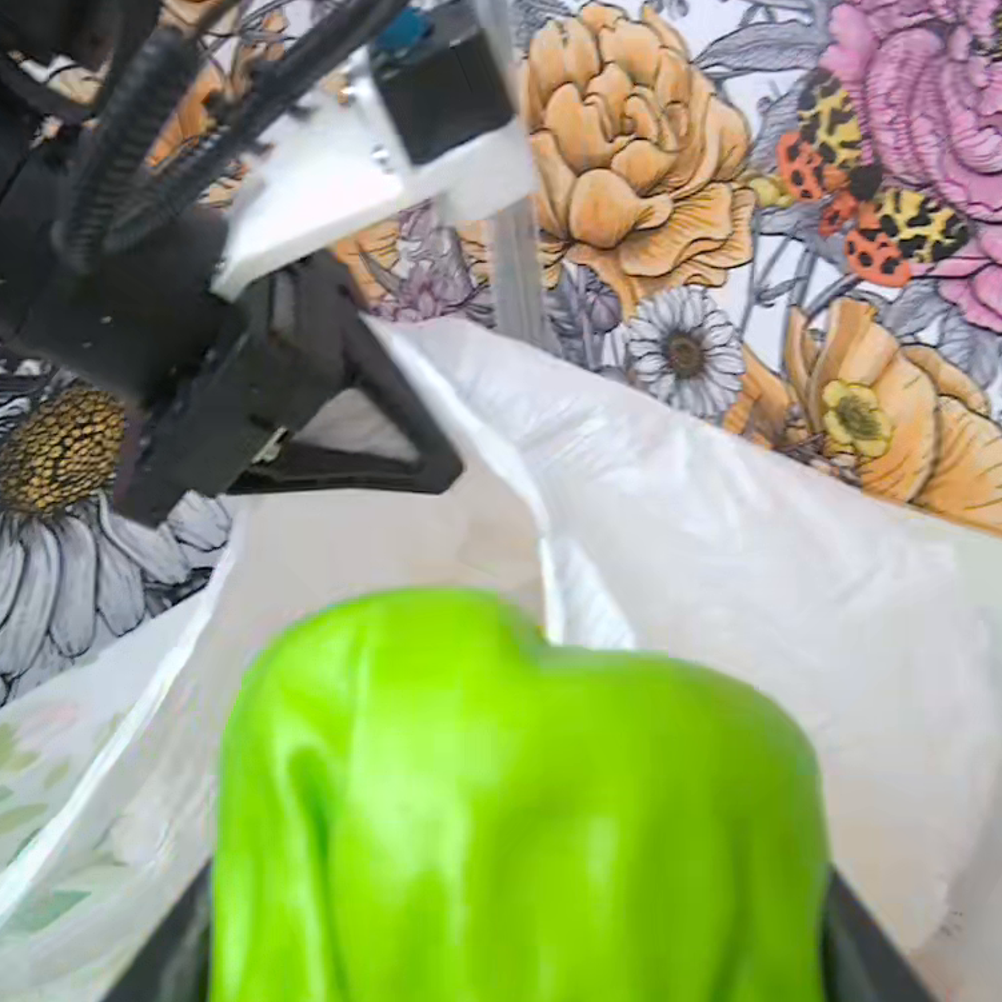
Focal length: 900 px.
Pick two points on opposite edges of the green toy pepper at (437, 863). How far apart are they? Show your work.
Actual size: about 5.2 cm
Endpoints: (212, 863), (829, 863)
Size in pixels = 829 - 212 = 617 px
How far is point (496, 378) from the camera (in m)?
0.285
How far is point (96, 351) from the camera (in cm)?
23.2
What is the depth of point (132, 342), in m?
0.232
